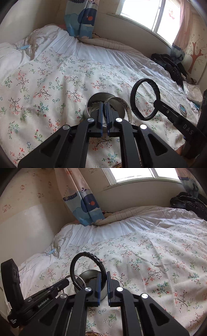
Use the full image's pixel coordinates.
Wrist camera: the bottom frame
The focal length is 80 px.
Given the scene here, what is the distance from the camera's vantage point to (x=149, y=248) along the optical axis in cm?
28.3

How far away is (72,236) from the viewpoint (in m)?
0.660

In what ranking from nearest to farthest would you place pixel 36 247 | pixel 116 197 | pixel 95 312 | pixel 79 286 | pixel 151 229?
pixel 79 286, pixel 95 312, pixel 151 229, pixel 36 247, pixel 116 197

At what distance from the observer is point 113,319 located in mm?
145

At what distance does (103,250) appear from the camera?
41.6cm

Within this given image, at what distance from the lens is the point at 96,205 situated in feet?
2.549

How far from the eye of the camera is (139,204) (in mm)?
745

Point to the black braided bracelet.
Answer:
[89, 266]

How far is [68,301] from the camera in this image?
0.206ft

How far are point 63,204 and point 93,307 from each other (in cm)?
137.7

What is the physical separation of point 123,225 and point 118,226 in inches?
1.74

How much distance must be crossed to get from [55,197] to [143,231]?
4.192 ft

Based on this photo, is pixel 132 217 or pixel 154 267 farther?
pixel 132 217

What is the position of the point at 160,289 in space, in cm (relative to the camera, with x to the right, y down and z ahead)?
(13.5, 8.2, 14.1)

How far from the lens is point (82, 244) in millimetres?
605

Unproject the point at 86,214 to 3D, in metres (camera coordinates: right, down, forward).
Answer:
(-0.201, -0.453, 0.798)

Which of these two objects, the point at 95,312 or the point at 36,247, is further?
the point at 36,247
